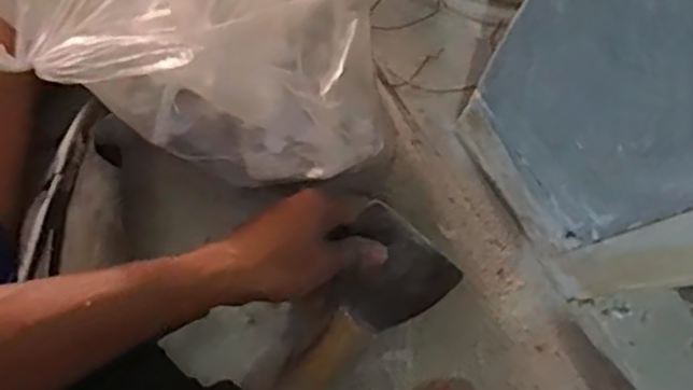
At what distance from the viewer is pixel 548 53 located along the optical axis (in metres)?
0.38

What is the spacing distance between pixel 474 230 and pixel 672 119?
267 millimetres

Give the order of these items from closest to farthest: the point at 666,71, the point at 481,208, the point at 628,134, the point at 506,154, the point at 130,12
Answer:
1. the point at 666,71
2. the point at 628,134
3. the point at 130,12
4. the point at 506,154
5. the point at 481,208

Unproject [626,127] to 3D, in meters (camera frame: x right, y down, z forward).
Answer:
(0.139, -0.033, 0.352)

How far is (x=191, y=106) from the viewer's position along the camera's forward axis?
0.47 m

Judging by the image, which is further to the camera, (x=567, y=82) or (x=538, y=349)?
(x=538, y=349)

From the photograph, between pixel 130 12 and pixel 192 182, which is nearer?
pixel 130 12

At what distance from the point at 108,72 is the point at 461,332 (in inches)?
12.73

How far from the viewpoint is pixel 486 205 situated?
1.895ft

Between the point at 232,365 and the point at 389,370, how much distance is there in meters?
0.12

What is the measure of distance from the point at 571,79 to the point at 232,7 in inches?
7.98

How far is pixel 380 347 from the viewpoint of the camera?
55.5 cm

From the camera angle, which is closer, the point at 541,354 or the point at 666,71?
the point at 666,71

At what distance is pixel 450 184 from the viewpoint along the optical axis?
1.905 ft

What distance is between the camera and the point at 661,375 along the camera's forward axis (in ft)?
1.67

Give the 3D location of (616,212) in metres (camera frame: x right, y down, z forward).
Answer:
(0.153, 0.010, 0.405)

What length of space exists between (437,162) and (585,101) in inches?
8.64

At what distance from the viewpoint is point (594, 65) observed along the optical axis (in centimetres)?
34.7

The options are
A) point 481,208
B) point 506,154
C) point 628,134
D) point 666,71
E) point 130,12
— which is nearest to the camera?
point 666,71

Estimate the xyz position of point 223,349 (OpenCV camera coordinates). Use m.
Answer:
(-0.095, 0.119, 0.550)

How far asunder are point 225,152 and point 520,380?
0.28m

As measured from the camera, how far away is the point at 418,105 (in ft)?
1.95

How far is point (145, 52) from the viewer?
0.40m
